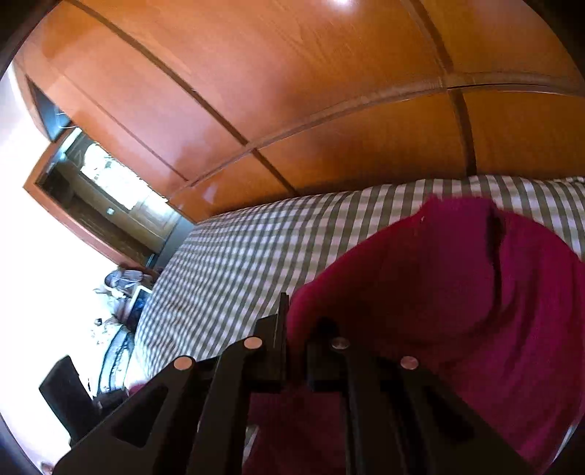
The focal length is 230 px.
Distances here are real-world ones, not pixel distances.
how far the spot at pixel (315,223) from the spot at pixel (343,120) 19 cm
how far the spot at pixel (348,105) from the spot at pixel (268,353) 35 cm
how far the spot at pixel (154,225) from the spot at pixel (182,283) 308 cm
Need depth of the spot at pixel (348,105) from the camera. 29 cm
The spot at pixel (114,269) — depth? 170 cm
Tell me if the spot at pixel (268,353) is beyond 10 cm from the camera. No
Is the spot at pixel (182,283) less than 50 cm from the camera? No
